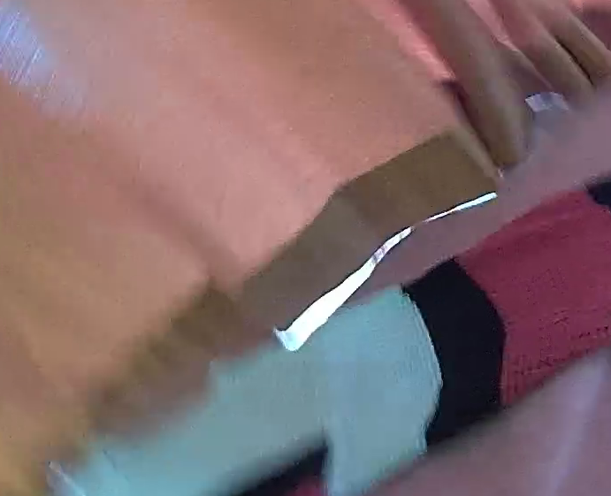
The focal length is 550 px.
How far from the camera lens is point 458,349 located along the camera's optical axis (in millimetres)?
314

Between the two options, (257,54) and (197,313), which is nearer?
(257,54)

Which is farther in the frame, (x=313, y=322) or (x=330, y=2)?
(x=313, y=322)

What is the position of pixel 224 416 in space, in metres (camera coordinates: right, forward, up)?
(-0.079, 0.491, -0.154)

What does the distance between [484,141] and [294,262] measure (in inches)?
7.89

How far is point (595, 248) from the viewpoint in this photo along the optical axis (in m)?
0.285

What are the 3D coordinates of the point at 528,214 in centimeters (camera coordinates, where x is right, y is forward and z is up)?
(15.1, 35.4, 2.7)

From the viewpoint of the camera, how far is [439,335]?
13.33 inches

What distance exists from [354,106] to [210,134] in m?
0.120

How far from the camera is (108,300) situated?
1.845 feet

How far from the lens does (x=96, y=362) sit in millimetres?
602

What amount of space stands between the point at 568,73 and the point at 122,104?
0.383m

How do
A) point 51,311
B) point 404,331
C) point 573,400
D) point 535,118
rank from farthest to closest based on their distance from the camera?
point 51,311
point 535,118
point 404,331
point 573,400

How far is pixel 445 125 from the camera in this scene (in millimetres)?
441

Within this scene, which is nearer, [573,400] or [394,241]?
[573,400]

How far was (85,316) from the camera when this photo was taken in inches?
22.29

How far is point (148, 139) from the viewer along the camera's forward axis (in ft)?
1.462

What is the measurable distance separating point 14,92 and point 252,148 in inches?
9.01

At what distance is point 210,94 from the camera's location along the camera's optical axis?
0.443m

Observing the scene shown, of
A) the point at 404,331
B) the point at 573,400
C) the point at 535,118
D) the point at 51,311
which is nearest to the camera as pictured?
the point at 573,400

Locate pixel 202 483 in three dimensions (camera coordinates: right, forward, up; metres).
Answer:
(-0.094, 0.438, -0.198)

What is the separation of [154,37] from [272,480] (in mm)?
358

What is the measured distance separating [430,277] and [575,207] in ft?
0.386
